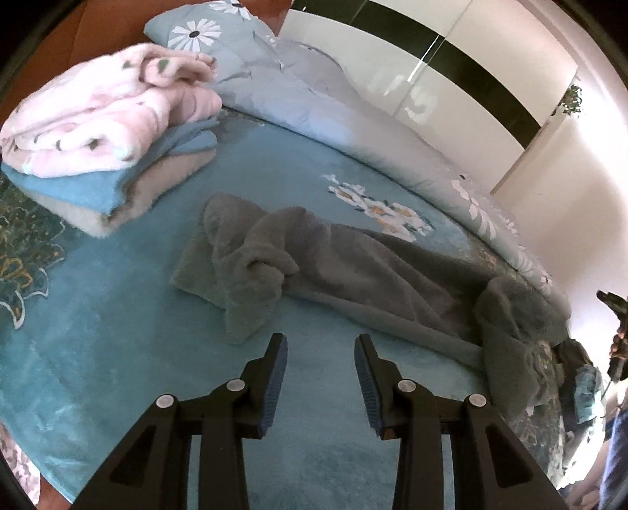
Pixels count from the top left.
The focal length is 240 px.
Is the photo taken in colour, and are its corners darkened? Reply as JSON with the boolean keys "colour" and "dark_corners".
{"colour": true, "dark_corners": true}
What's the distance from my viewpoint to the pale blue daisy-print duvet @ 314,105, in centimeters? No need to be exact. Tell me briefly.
Estimated at 50 cm.
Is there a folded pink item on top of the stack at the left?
Yes, a folded pink item lies on top of the stack.
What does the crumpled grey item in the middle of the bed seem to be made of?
Soft, fleecy fabric
